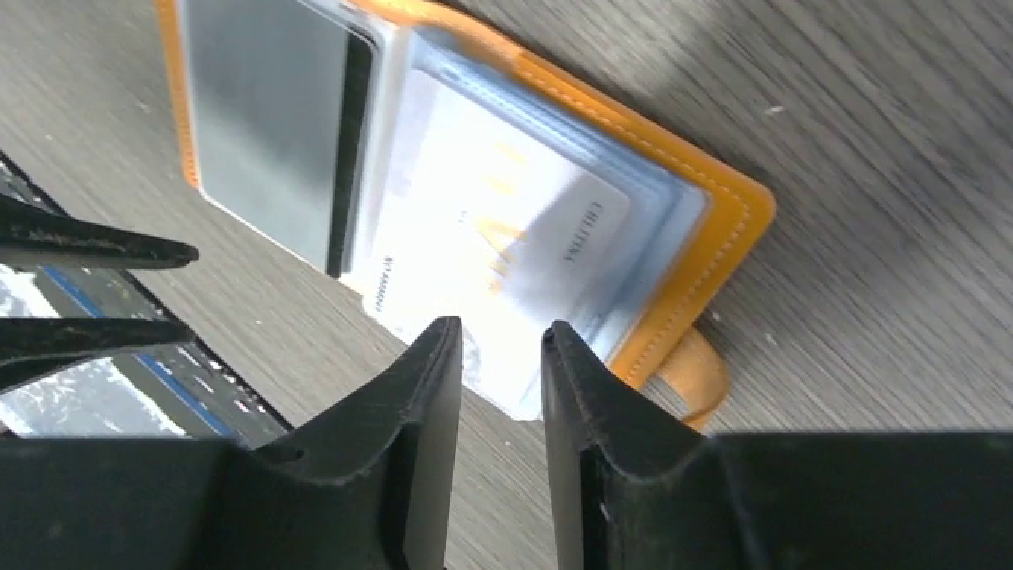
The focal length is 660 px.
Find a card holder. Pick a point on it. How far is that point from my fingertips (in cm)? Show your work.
Where the fingertips would meet: pixel (497, 332), depth: about 14.9 cm
Card holder: pixel (318, 63), depth: about 14.9 cm
Ahead = object depth - fingertip depth = 14.9 - 14.9 = 0.0 cm
Right of the fingertips: about -4.1 cm
Down from the fingertips: about -6.1 cm
Straight-line distance = sqrt(ahead^2 + right^2 + down^2) = sqrt(0.0^2 + (-4.1)^2 + (-6.1)^2) = 7.3 cm
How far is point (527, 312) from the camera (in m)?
0.158
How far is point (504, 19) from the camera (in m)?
0.131
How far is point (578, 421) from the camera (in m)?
0.087
